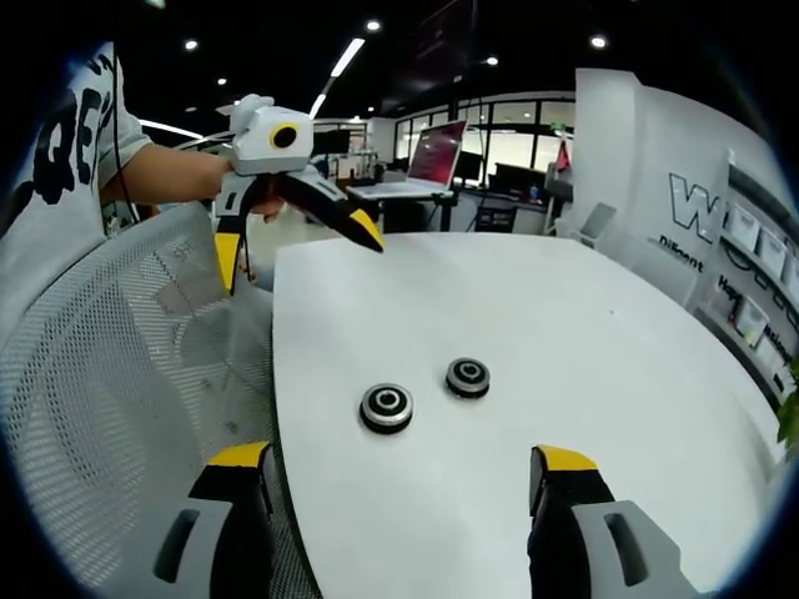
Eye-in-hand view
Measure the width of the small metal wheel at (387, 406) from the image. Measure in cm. ~4.2 centimetres.
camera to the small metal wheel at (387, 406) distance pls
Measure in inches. ~7.9 inches.
